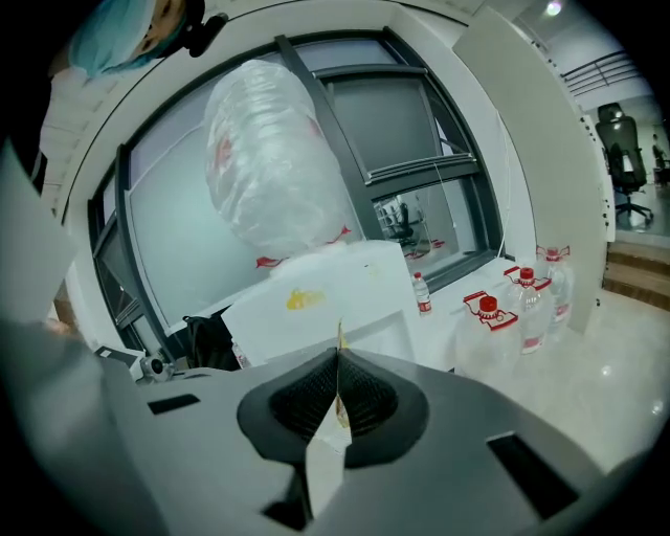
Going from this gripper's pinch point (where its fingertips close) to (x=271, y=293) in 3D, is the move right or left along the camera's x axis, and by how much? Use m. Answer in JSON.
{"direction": "left", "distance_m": 0.087}

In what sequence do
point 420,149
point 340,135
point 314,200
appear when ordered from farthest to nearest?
point 420,149, point 340,135, point 314,200

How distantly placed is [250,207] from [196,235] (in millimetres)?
993

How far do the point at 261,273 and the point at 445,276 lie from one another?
1.192 m

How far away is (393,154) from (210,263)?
4.473 feet

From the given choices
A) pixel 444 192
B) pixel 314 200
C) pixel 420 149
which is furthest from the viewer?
pixel 444 192

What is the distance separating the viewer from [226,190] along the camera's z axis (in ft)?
0.672

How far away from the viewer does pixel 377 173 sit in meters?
0.747

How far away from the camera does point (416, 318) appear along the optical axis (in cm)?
24.0

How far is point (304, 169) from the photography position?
0.665 feet

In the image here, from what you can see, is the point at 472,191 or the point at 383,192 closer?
the point at 383,192

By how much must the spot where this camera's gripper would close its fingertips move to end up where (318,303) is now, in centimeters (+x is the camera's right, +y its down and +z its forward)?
(-1.9, -0.5, 11.5)

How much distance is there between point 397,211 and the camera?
1.165 meters

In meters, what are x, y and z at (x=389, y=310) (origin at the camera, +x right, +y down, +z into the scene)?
(0.082, 0.063, 0.231)

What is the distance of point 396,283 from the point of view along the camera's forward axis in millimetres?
225

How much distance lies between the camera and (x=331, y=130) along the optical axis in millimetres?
687

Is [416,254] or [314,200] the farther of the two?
[416,254]

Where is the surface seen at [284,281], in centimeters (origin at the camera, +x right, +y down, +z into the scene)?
(-7.6, 1.7, 22.1)

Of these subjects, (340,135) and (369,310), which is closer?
(369,310)

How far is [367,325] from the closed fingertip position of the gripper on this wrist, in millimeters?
143

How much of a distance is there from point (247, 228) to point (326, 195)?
0.131 metres

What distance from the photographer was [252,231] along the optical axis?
0.733 feet

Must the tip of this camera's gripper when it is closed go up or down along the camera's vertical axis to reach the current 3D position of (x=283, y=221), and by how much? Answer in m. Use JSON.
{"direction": "up", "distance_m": 0.124}

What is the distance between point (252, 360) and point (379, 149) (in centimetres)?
117.4

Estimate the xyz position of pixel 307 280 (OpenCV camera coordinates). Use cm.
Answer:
(-4.1, 1.5, 21.8)

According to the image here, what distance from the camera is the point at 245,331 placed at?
0.227 m

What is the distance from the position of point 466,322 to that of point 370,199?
2.437ft
